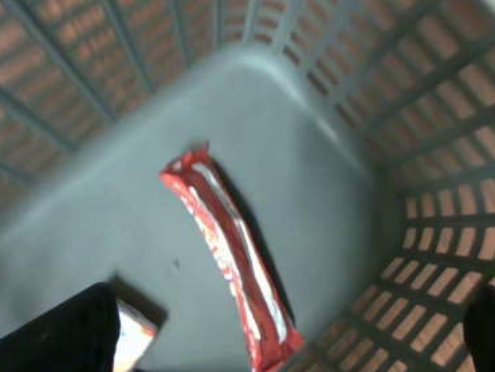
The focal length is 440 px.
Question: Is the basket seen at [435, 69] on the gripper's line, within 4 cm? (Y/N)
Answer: N

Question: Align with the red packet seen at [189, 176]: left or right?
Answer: Left

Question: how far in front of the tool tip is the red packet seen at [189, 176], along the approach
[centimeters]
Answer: 23.4 cm

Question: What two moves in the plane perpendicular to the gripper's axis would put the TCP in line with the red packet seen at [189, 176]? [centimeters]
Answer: Left by 7.9 cm / down by 9.6 cm

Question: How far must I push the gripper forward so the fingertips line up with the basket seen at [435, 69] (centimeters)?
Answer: 18.5 cm

